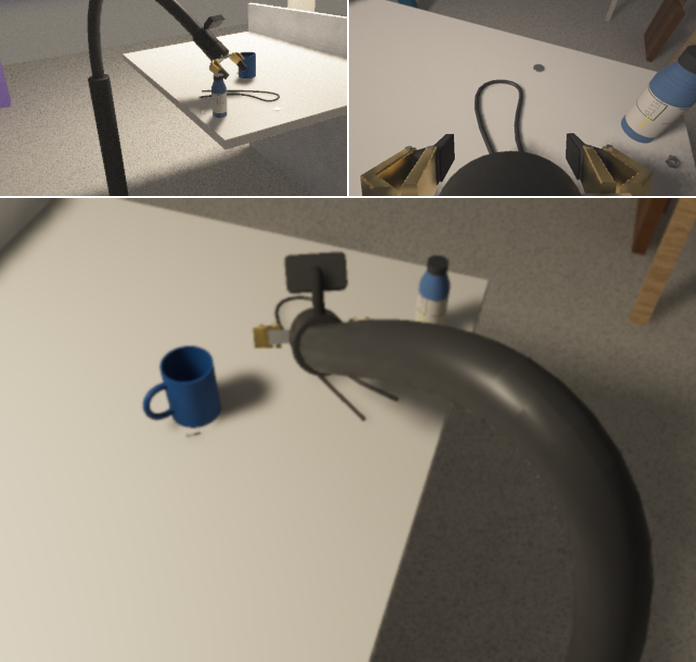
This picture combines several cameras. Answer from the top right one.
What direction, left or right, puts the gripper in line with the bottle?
right

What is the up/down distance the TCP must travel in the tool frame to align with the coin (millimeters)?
up 56 mm

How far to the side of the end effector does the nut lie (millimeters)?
right 189 mm

